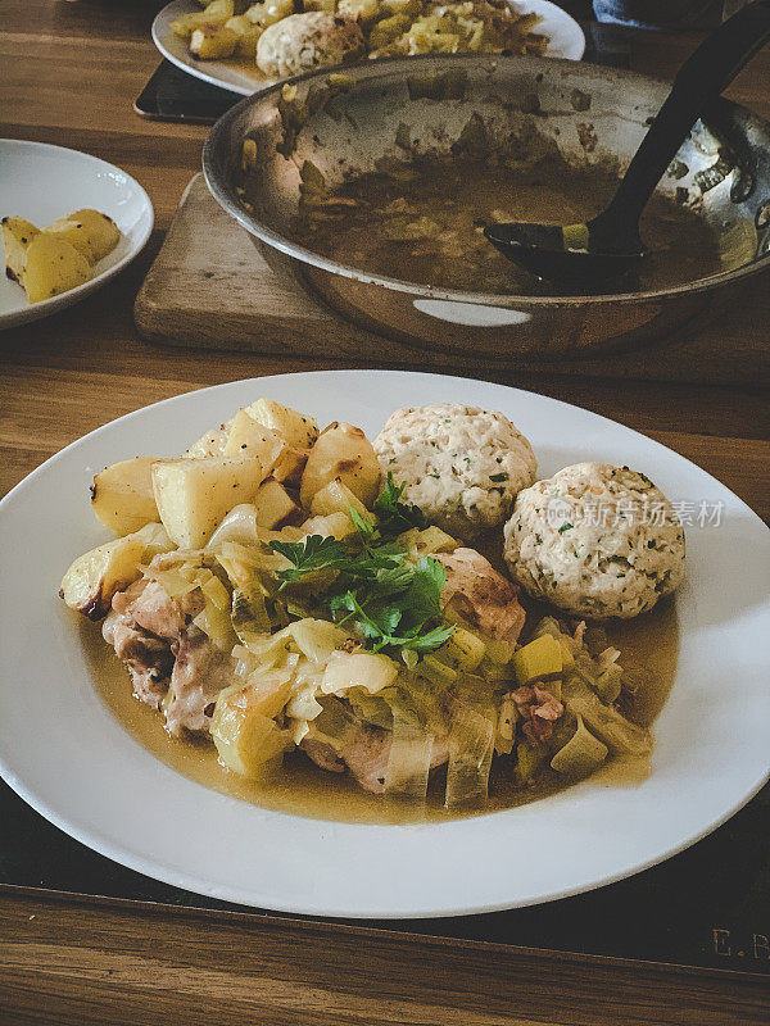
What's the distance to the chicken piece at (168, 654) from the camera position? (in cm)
Depth: 49.8 cm.

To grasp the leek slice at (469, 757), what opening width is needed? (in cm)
I'd say 1.4 cm.

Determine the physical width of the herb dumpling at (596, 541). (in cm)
Best guess: 6.6 cm.

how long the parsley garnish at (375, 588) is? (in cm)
Estimated 6.9 cm.

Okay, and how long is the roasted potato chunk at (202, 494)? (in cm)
Best guess, 4.1 cm.

